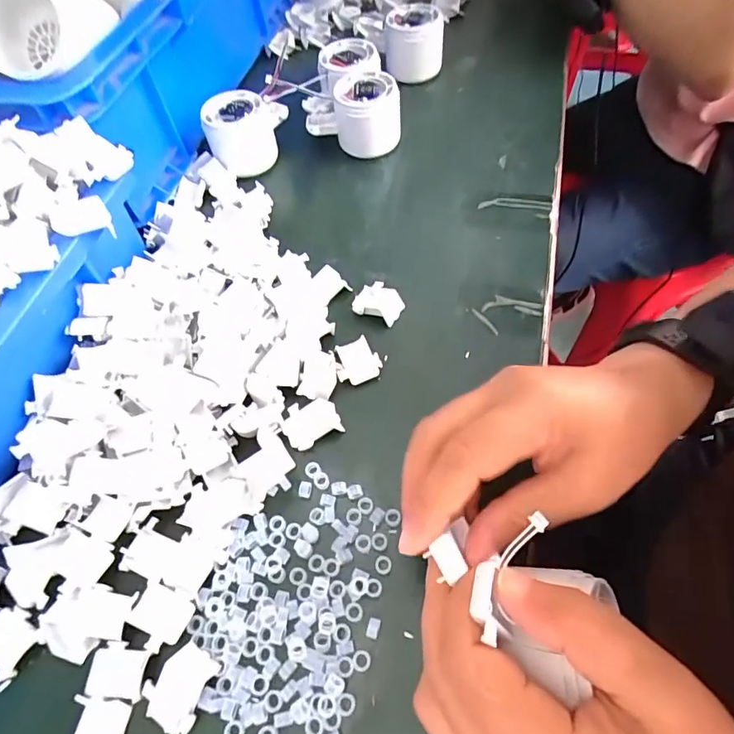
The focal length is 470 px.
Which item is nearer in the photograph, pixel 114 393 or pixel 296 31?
pixel 114 393

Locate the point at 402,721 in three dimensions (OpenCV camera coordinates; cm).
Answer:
(1.7, 16.6, 22.1)

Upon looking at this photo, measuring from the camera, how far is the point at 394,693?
226 millimetres

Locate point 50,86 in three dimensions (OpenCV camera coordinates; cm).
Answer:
(-20.1, -17.8, 30.0)

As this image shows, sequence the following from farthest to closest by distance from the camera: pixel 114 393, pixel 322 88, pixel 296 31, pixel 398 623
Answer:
pixel 296 31, pixel 322 88, pixel 114 393, pixel 398 623

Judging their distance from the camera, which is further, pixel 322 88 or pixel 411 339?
pixel 322 88

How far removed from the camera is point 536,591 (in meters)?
0.169

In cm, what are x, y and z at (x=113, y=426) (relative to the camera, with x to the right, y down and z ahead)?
(-14.3, 3.3, 26.6)

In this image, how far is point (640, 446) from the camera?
0.215 metres

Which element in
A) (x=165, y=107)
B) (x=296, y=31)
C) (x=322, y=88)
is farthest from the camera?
(x=296, y=31)

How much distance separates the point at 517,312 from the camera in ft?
1.091

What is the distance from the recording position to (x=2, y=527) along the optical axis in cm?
26.5

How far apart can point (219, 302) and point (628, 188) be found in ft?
1.903

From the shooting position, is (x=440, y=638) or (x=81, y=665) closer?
(x=440, y=638)

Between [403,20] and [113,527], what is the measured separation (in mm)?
514

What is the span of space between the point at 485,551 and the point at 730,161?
2.112 ft

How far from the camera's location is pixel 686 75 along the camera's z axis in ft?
1.888

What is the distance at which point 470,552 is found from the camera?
20.7 centimetres

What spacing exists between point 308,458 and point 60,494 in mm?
139

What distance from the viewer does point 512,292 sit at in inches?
13.38

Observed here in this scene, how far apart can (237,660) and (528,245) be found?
33.1cm

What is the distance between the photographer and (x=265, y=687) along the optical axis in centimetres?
22.8
